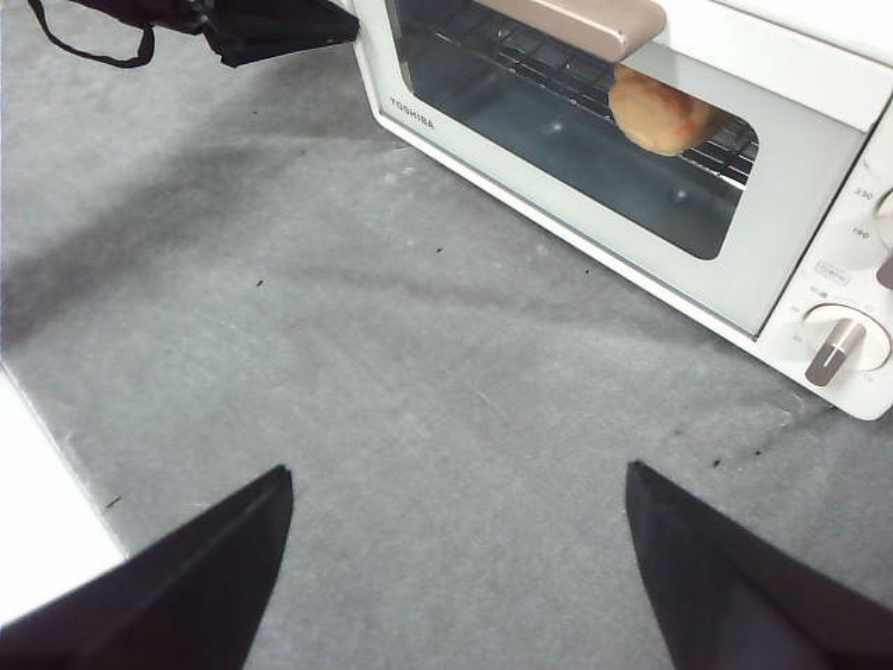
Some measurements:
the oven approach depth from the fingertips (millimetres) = 169
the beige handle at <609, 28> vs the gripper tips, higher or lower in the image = higher
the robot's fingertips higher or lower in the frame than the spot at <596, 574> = higher
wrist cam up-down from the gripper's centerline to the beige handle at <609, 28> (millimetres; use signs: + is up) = 92
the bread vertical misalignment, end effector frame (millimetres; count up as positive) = 58
